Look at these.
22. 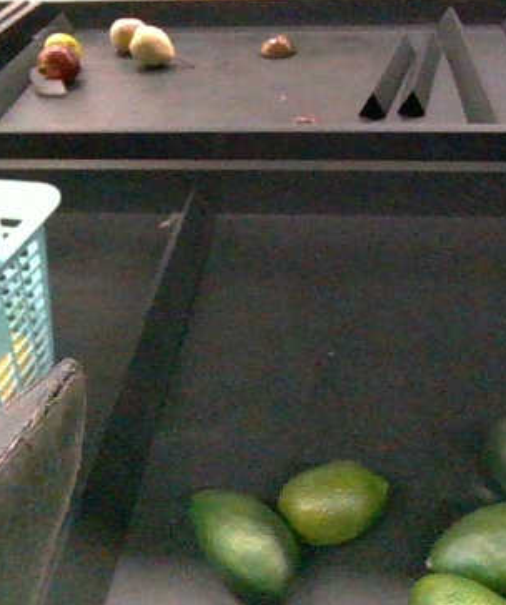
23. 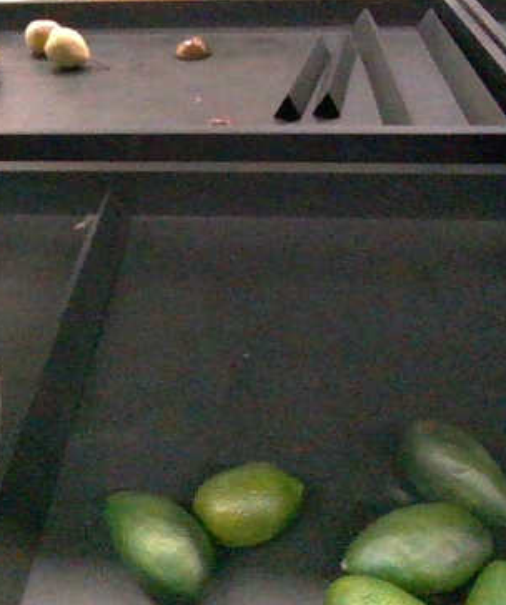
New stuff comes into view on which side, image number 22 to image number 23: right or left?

Right.

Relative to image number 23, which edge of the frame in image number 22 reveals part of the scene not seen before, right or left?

Left.

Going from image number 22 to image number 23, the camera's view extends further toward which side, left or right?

Right.

